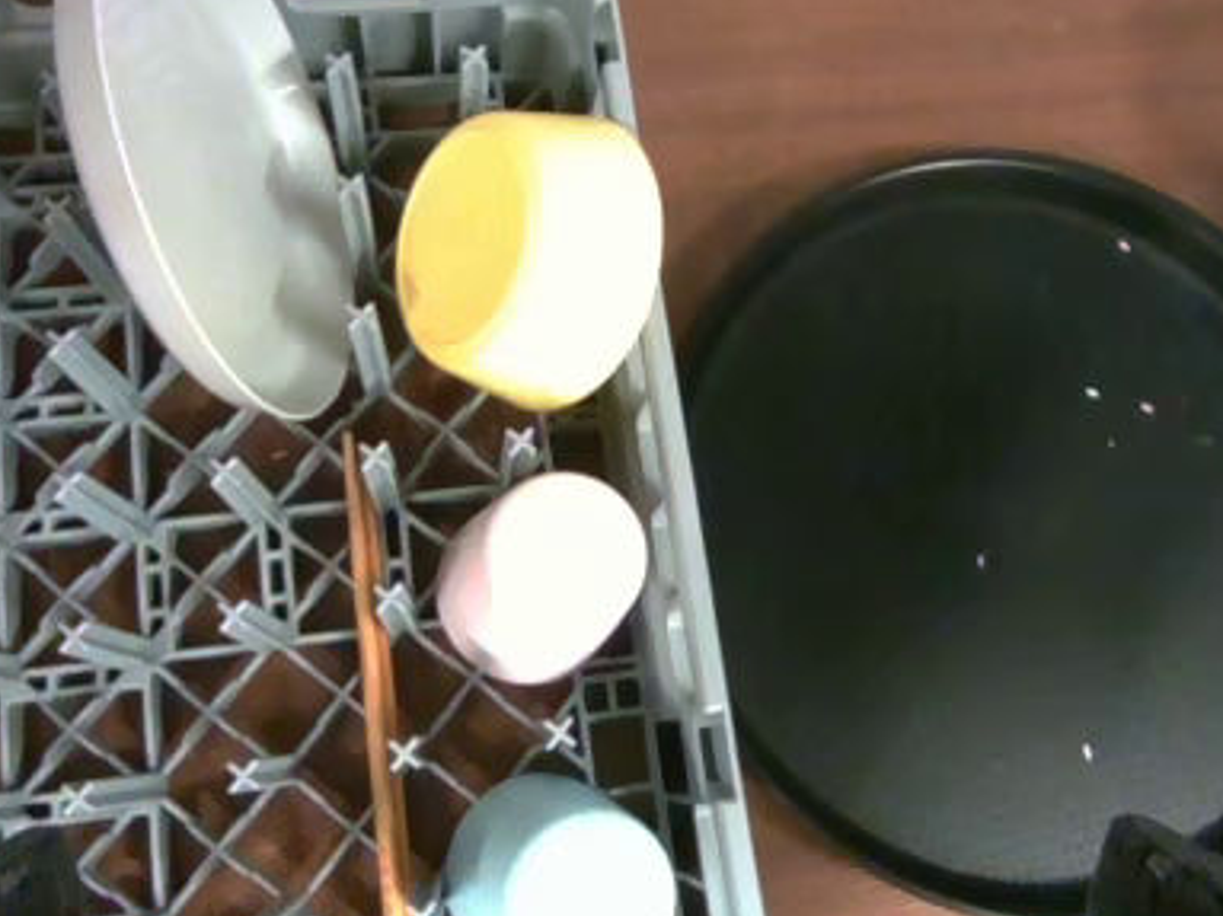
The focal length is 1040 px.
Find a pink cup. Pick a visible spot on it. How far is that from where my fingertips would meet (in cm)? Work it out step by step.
Where the fingertips would meet: at (586, 880), depth ≈ 9.5 cm
Pink cup: at (544, 576), depth ≈ 35.6 cm
Forward = object depth - fingertip depth = 35.6 - 9.5 = 26.1 cm
Right of the fingertips ≈ -1.7 cm
Down from the fingertips ≈ -1.2 cm
Straight-line distance = √(forward² + right² + down²) = √(26.1² + (-1.7)² + (-1.2)²) = 26.2 cm
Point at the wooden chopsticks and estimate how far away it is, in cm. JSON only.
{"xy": [381, 732], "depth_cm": 40.9}
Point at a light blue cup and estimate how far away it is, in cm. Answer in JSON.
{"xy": [566, 882], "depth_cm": 33.2}
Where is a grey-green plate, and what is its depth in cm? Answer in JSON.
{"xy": [196, 157], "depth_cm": 37.6}
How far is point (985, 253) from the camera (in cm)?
51.8
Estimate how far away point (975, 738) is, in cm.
46.3
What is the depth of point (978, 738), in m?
0.464
